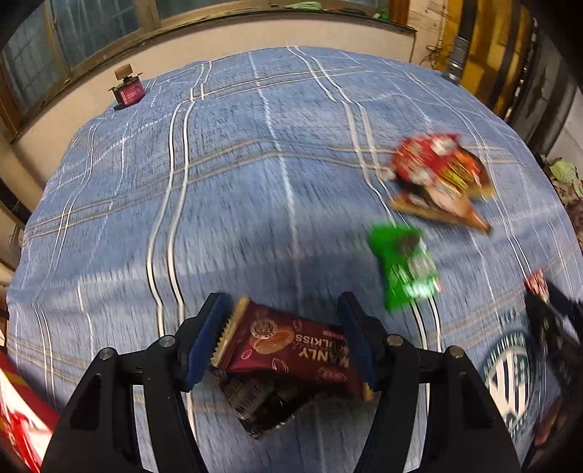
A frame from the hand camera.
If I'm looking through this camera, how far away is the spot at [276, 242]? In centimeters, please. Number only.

12.4

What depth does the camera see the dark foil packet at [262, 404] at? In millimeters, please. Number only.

85

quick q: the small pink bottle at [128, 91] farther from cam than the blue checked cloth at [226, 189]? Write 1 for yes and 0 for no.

1

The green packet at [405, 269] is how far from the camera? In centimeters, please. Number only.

11.6

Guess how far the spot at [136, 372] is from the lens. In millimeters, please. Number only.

59

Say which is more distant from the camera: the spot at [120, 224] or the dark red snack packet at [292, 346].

spot at [120, 224]

